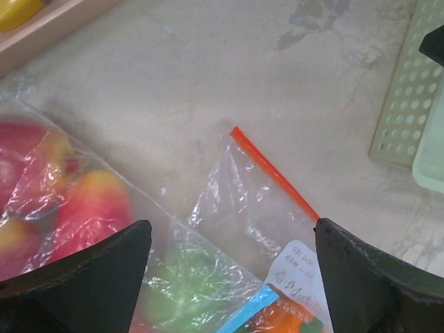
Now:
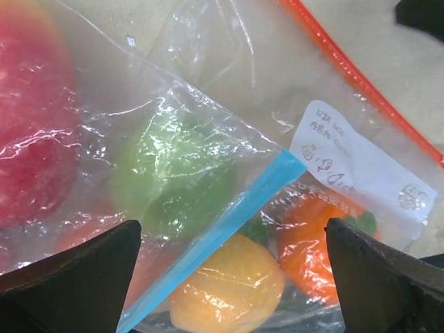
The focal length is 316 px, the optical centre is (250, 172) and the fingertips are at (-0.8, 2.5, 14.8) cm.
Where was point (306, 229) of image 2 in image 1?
[273, 331]
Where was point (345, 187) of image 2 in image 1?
[303, 297]
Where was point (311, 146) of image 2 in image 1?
[282, 273]
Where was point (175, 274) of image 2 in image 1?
out of view
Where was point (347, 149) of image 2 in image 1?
[310, 273]
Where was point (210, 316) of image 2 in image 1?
out of view
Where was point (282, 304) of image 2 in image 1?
out of view
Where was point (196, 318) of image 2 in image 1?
out of view
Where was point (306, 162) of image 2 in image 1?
[277, 284]
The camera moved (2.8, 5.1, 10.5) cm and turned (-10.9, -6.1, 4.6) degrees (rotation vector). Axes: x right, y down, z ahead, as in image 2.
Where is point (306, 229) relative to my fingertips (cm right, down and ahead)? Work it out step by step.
Match in image 1: (273, 331)
Lens distortion: small
Corrected for the turn = (273, 331) rotated by (10.9, 6.1, -4.6) degrees = (314, 260)
Shift in y = 260 - 229 = 31 px
Pixels from centre = 260 - 172 = 88 px
Depth = (focal length · move down - pixels from centre · move ahead) / shift = (316 · 5.1 - 88 · 10.5) / 31 = (1611.6 - 924) / 31 = 687.6 / 31 = 22.2 cm
Right of the camera = (x - centre x) · depth / focal length = (306 - 250) · 22.2 / 316 = 3.9 cm
Down from the camera = (y - centre y) · depth / focal length = (229 - 172) · 22.2 / 316 = 4.0 cm
Offset = (right, down, depth) - fingertips = (3.9, 4.0, 22.2) - (-0.8, 2.5, 14.8) = (4.7, 1.5, 7.4) cm
Between the fingers? no
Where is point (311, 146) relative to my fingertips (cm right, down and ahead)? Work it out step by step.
Match in image 1: (282, 273)
Lens distortion: small
Corrected for the turn = (282, 273) rotated by (10.9, 6.1, -4.6) degrees = (320, 207)
Shift in y = 207 - 146 = 61 px
Pixels from centre = 207 - 172 = 35 px
Depth = (focal length · move down - pixels from centre · move ahead) / shift = (316 · 5.1 - 35 · 10.5) / 61 = (1611.6 - 367.5) / 61 = 1244.1 / 61 = 20.4 cm
Right of the camera = (x - centre x) · depth / focal length = (311 - 250) · 20.4 / 316 = 3.9 cm
Down from the camera = (y - centre y) · depth / focal length = (146 - 172) · 20.4 / 316 = -1.7 cm
Offset = (right, down, depth) - fingertips = (3.9, -1.7, 20.4) - (-0.8, 2.5, 14.8) = (4.7, -4.2, 5.6) cm
Between the fingers? no
